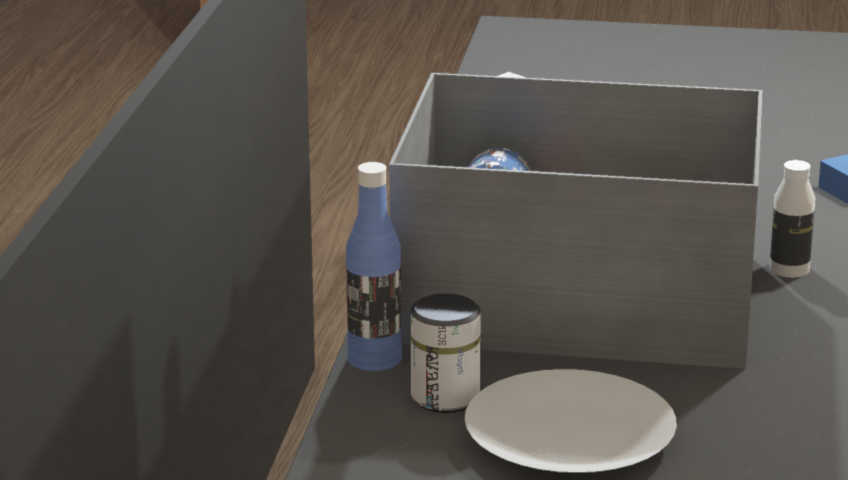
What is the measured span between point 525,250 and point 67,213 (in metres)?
0.51

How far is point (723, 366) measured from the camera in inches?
93.08

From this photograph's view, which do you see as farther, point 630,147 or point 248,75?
point 248,75

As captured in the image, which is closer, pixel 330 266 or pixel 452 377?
pixel 452 377

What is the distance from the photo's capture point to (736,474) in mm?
2152

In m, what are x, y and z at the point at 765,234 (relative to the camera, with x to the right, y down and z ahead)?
(0.433, -0.007, 2.695)

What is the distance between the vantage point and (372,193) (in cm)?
228.8

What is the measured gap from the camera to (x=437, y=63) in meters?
5.34

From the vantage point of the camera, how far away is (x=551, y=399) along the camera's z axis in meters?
2.28

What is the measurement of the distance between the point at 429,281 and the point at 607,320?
0.20 meters

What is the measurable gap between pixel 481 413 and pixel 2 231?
235.9 centimetres

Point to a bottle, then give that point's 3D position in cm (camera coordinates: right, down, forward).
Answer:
[373, 278], at (-5.5, 4.2, 231.2)

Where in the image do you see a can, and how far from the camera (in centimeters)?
[445, 352], 223.6 centimeters

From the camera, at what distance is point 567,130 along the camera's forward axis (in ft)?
8.52

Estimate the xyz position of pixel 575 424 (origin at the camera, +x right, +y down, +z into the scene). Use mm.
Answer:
(159, 194, 2238)

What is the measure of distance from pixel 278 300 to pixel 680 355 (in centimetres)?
123.7

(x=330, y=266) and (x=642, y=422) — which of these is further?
(x=330, y=266)

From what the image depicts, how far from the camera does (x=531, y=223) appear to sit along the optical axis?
233.1 centimetres

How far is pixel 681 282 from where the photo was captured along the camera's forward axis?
233.1 cm
